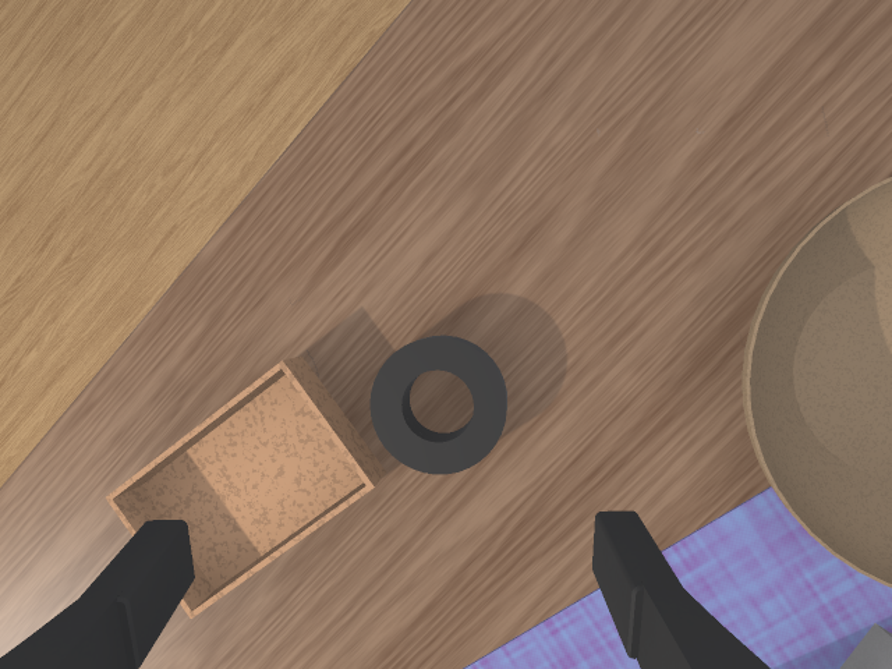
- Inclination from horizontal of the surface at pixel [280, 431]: 0 degrees
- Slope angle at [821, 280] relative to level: 34 degrees
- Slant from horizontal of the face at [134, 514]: 89 degrees
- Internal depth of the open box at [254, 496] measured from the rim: 0.8 inches
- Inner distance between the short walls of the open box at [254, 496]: 4.1 inches
